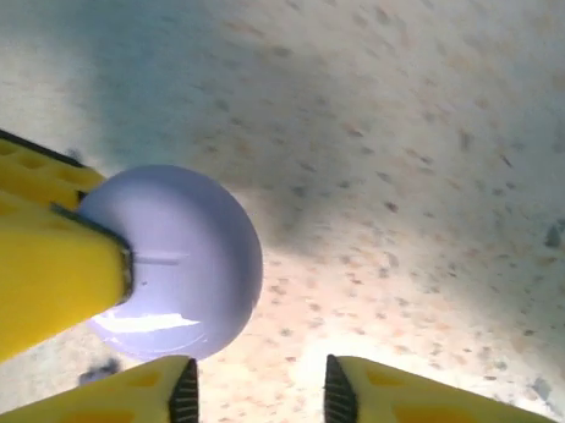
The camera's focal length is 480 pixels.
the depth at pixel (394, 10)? 11.1 centimetres
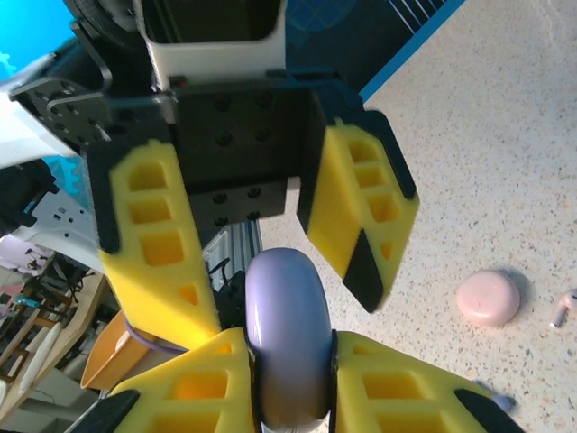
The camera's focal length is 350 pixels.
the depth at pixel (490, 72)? 46.5 centimetres
